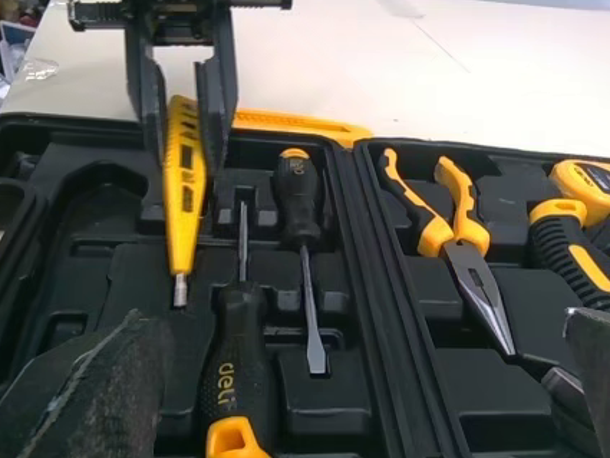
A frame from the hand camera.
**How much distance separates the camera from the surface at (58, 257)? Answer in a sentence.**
The camera is 24.6 centimeters from the surface at (58, 257).

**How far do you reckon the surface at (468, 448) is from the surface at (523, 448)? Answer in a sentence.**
The distance is about 2.0 centimeters.

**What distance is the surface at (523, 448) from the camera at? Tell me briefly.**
18.5 centimeters, roughly.

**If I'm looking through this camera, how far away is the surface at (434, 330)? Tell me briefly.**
About 22.3 centimeters.

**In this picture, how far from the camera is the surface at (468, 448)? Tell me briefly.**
Looks like 18.3 centimeters.

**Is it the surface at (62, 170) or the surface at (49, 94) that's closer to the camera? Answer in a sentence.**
I'd say the surface at (62, 170).

